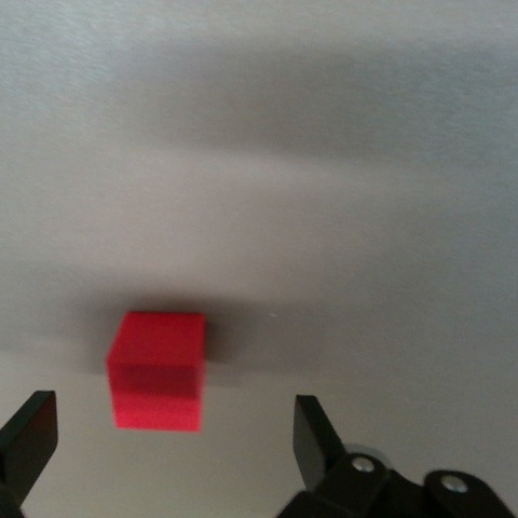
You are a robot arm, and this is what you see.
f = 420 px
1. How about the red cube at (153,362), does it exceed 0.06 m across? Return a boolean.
False
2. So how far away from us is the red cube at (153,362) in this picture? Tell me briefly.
The red cube at (153,362) sits 0.153 m from the camera.
